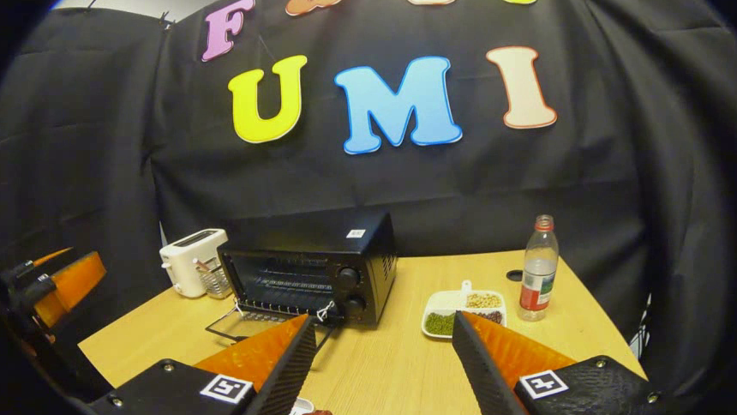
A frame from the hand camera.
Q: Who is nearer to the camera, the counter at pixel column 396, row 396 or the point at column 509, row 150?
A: the counter at pixel column 396, row 396
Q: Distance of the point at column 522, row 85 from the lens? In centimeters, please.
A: about 58.9 cm
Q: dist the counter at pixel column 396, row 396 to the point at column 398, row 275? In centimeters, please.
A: about 39.4 cm
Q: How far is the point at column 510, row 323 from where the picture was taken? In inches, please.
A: about 15.9 in
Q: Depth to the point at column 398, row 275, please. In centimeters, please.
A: about 67.8 cm
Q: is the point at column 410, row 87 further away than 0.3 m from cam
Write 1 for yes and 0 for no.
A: 1
